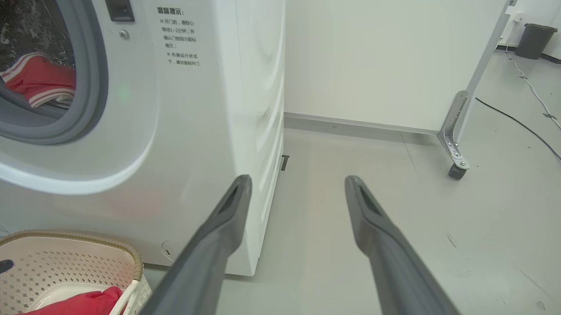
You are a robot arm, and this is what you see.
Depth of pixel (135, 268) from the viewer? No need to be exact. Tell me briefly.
Close to 34 cm.
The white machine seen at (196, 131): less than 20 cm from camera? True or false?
false
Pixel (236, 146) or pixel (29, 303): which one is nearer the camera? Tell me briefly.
Pixel (236, 146), by the look of it.
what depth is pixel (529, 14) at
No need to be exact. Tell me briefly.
Approximately 214 cm.
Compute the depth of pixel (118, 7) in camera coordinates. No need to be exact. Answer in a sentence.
It's about 22 cm away.
